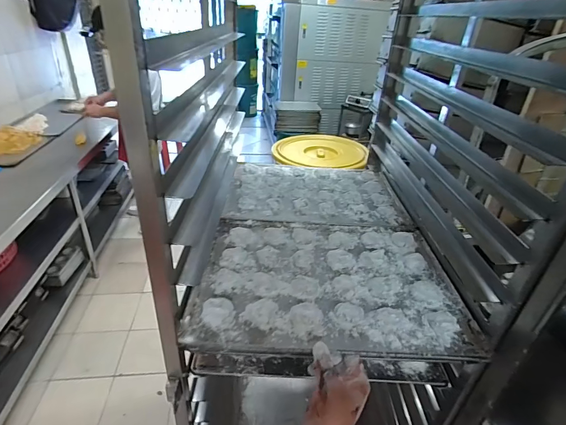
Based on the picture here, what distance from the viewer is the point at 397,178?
901 millimetres

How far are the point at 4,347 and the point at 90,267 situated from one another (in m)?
0.70

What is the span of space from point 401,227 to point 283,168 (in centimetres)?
39.6

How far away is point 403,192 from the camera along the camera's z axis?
854 millimetres

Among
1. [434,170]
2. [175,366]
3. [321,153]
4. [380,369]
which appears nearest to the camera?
[175,366]

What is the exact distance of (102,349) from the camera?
5.891ft

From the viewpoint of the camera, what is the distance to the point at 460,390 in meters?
0.57

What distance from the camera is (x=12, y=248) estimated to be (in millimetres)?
1614

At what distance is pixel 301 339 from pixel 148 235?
25.6cm

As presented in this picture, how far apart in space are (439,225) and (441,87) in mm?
292

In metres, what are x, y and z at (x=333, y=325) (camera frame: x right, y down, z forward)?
(0.076, 0.172, 0.508)

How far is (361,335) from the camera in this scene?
1.623 ft

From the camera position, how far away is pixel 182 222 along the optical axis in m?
0.47

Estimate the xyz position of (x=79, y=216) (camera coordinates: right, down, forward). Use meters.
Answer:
(-1.207, 0.025, 1.984)

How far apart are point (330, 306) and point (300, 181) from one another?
447 mm

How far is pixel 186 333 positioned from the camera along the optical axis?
0.47m

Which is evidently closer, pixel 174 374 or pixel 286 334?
pixel 286 334

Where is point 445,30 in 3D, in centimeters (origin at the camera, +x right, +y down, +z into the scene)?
(51.9, -58.2, 107.0)

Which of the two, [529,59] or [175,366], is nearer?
[175,366]

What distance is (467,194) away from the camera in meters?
0.57

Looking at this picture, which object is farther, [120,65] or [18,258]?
[18,258]

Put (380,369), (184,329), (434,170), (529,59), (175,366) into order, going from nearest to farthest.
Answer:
(184,329)
(175,366)
(380,369)
(434,170)
(529,59)

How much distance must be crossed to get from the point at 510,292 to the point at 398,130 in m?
0.58
